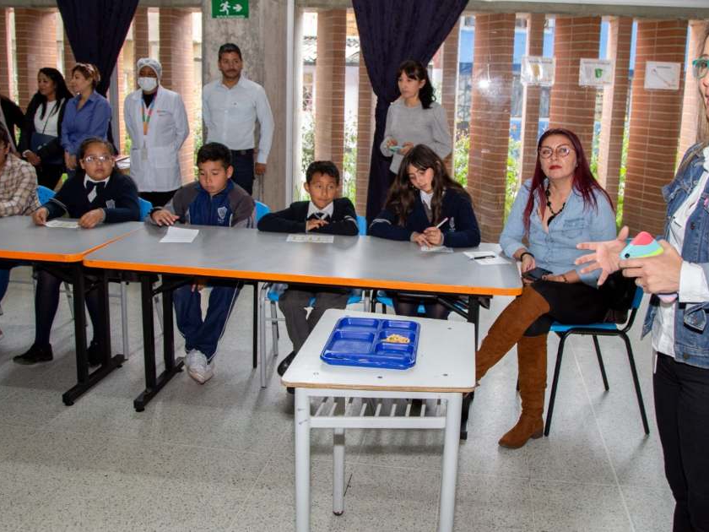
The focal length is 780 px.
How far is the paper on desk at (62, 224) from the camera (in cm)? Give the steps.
Edge pixels: (44, 223), (79, 225)
Real size ≈ 16.7 cm
Size in pixels = √((79 - 44)² + (225 - 223)²) = 35 px
Depth = focal length × real size / size in pixels = 780 × 16.7 / 35 = 372.2 cm
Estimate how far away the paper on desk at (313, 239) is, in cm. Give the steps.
Edge pixels: (286, 237), (334, 239)
Real size ≈ 21.4 cm
Size in pixels = √((334 - 286)² + (239 - 237)²) = 48 px
Depth = focal length × real size / size in pixels = 780 × 21.4 / 48 = 347.8 cm
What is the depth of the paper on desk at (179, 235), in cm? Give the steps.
Edge pixels: (160, 241), (199, 231)
Real size ≈ 18.4 cm
Size in pixels = √((199 - 160)² + (241 - 231)²) = 40 px
Depth = focal length × real size / size in pixels = 780 × 18.4 / 40 = 358.8 cm
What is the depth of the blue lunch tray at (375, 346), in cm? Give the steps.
Edge pixels: (326, 341), (418, 348)
Real size ≈ 24.7 cm
Size in pixels = √((418 - 326)² + (348 - 341)²) = 92 px
Depth = focal length × real size / size in pixels = 780 × 24.7 / 92 = 209.4 cm
